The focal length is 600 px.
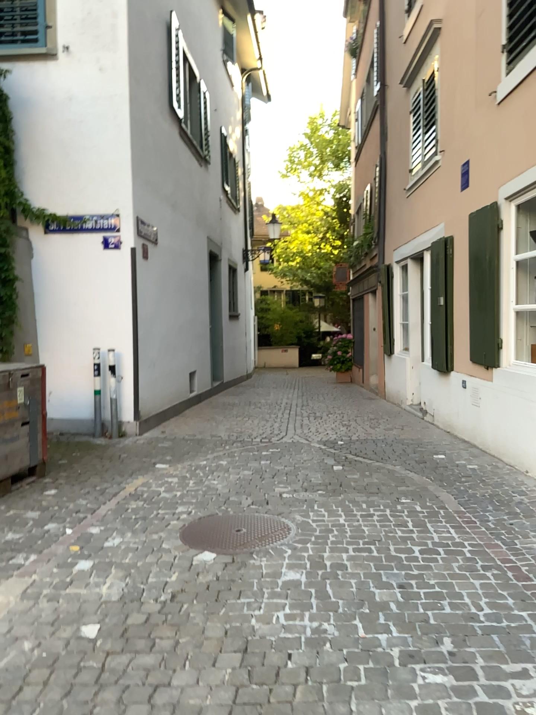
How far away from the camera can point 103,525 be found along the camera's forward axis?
3.83 m

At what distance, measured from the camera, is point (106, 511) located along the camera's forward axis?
13.5 feet

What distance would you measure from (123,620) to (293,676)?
34.0 inches

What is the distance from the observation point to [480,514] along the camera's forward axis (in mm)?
3916

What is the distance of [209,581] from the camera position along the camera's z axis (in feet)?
9.72

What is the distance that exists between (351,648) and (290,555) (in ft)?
3.24

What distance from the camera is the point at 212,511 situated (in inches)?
160

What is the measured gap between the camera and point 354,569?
304cm

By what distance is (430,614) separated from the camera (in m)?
2.54

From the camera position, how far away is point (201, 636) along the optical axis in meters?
2.44

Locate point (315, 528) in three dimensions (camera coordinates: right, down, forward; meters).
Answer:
(0.30, 1.10, 3.70)

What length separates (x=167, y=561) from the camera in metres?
3.22

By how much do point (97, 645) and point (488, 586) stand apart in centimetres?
177

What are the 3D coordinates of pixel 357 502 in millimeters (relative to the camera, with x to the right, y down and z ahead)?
(638, 1078, 4219)

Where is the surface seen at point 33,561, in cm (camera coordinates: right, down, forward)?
(-128, 116, 329)
